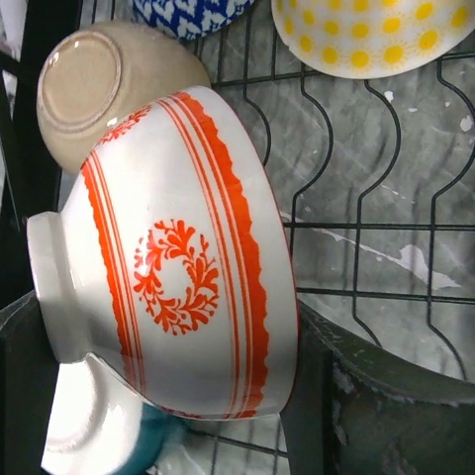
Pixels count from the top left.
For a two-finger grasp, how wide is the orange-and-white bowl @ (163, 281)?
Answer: My estimate is 0.065 meters.
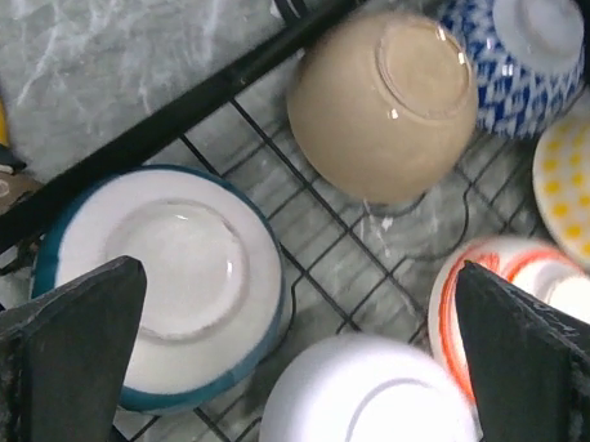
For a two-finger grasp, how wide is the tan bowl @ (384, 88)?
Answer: My estimate is 0.104 meters.
